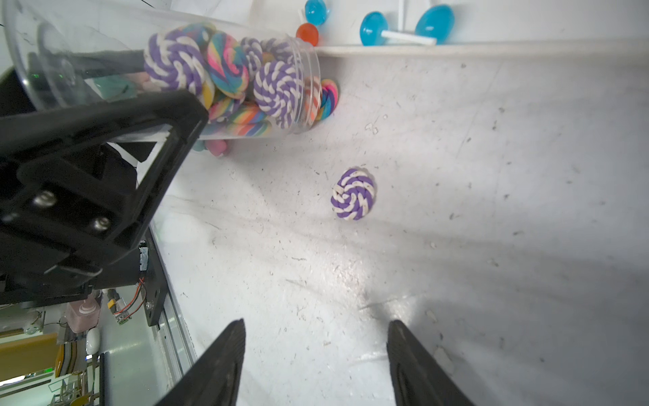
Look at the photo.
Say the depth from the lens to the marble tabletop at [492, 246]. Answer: Around 0.084m.
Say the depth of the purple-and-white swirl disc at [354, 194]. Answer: Around 0.122m.
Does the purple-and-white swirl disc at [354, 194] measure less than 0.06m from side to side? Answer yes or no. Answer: Yes.
